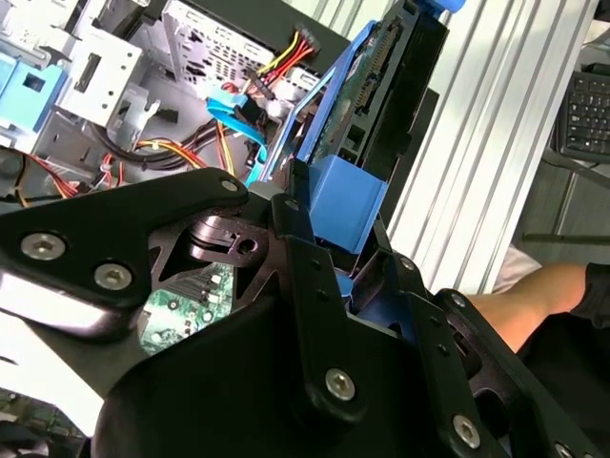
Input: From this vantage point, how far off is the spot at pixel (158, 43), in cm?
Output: 34.5 centimetres.
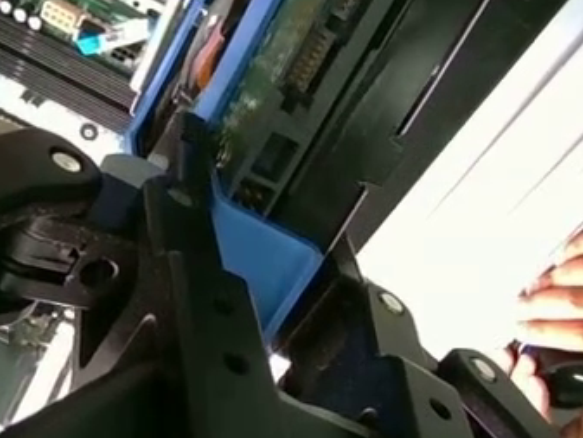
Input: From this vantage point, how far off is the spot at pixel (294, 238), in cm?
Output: 13.3 centimetres.
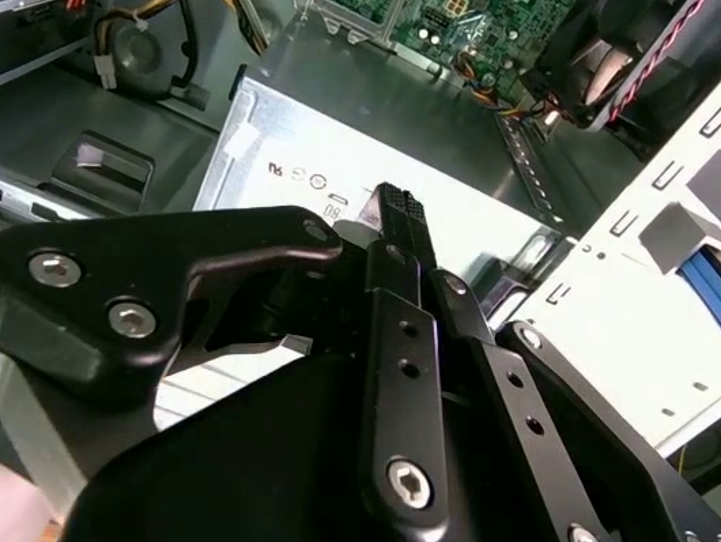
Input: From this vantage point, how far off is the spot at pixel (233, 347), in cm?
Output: 10.3 centimetres.
